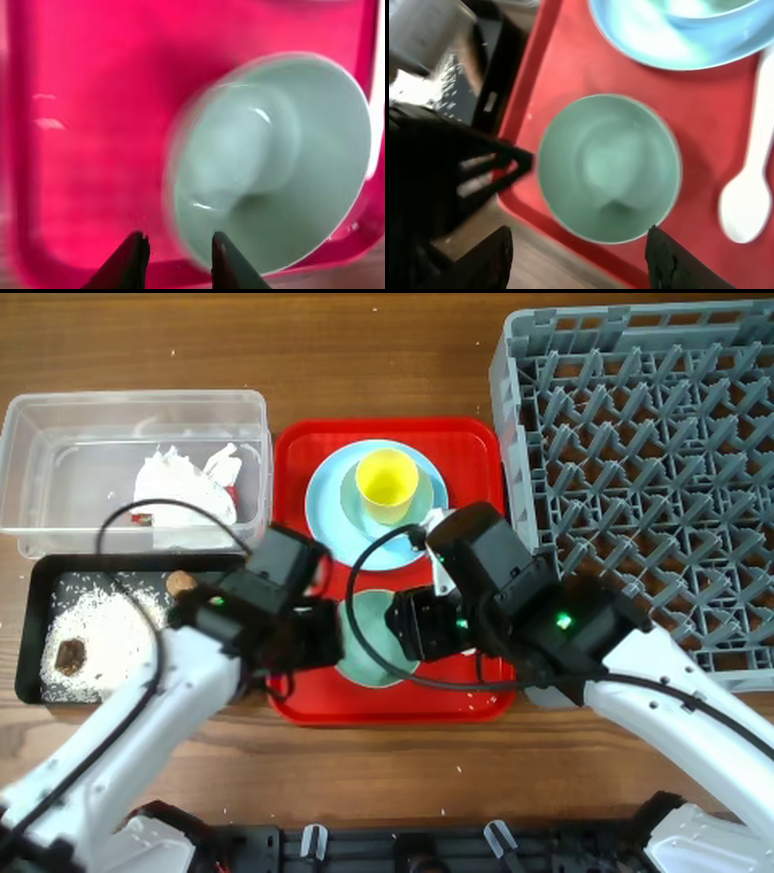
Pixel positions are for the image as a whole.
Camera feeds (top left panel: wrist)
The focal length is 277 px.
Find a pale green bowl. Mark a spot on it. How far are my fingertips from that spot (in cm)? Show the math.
Where the fingertips would meet: pixel (177, 245), depth ~ 9.5 cm
Pale green bowl: pixel (272, 160), depth ~ 18.4 cm
Ahead = object depth - fingertip depth = 18.4 - 9.5 = 8.9 cm
Right of the fingertips ~ 6.3 cm
Down from the fingertips ~ -2.5 cm
Straight-line distance = sqrt(ahead**2 + right**2 + down**2) = sqrt(8.9**2 + 6.3**2 + (-2.5)**2) = 11.2 cm
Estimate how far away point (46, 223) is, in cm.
15.5
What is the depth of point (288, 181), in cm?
18.6
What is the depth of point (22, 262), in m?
0.146
